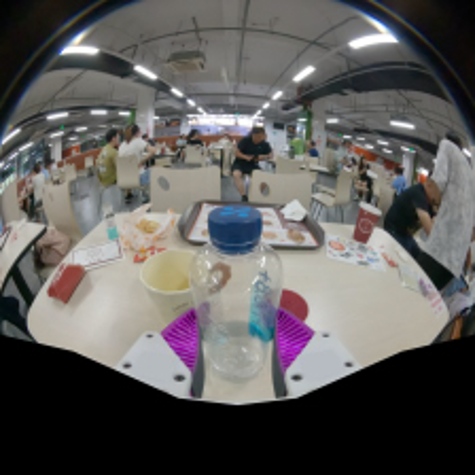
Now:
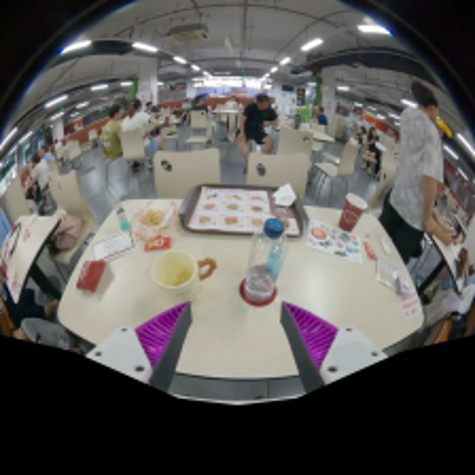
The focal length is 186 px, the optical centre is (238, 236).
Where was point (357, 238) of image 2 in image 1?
[374, 249]
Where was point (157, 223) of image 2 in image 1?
[152, 232]
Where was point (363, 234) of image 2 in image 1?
[378, 245]
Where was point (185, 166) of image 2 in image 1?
[184, 185]
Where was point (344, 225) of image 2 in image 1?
[360, 237]
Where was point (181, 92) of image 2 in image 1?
[176, 128]
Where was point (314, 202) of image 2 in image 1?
hidden
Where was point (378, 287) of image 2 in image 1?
[406, 291]
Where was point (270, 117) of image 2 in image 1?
[264, 151]
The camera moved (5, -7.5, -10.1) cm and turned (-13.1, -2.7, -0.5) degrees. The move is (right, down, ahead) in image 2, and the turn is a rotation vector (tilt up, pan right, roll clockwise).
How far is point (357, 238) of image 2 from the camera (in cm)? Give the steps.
Match in image 1: (374, 249)
Lens distortion: too large to triangulate
Depth by eye ≈ 59.0 cm
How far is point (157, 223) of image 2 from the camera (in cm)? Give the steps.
Match in image 1: (152, 232)
Lens distortion: too large to triangulate
Depth by eye ≈ 54.3 cm
